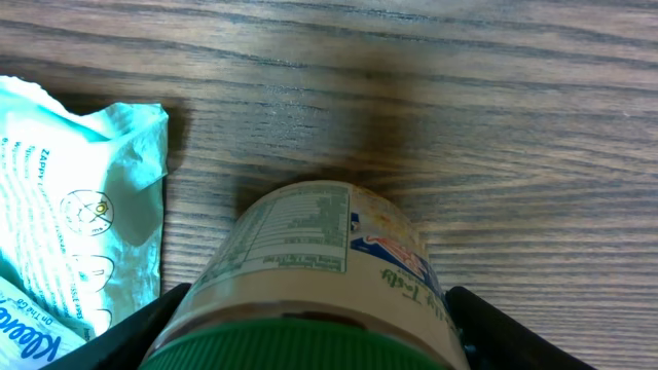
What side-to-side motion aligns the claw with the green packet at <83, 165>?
5.7cm left.
